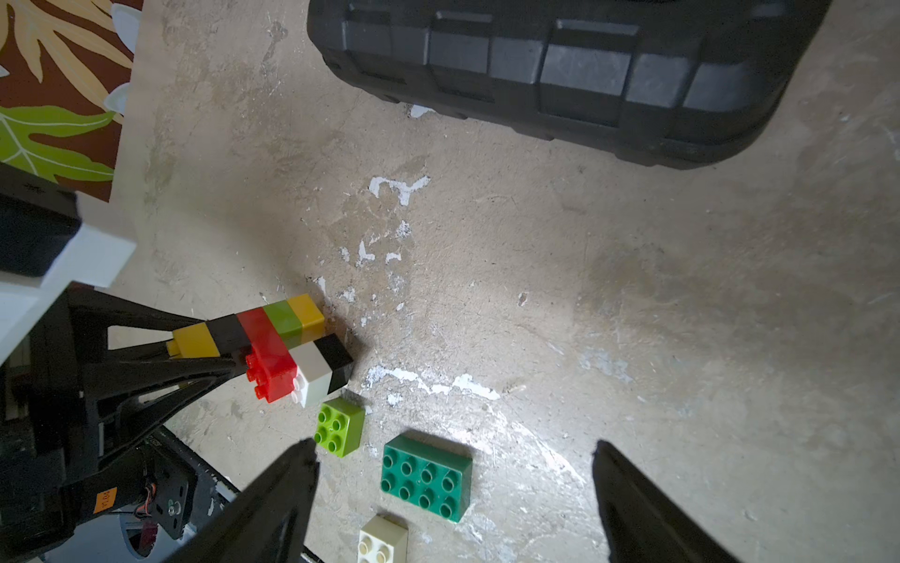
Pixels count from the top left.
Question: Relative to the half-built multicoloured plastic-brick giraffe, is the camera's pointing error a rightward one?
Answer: Yes

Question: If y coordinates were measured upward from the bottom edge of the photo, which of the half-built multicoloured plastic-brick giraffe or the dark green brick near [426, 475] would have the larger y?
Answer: The half-built multicoloured plastic-brick giraffe

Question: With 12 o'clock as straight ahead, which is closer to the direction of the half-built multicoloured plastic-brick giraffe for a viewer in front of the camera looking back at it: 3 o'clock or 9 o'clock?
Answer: 3 o'clock

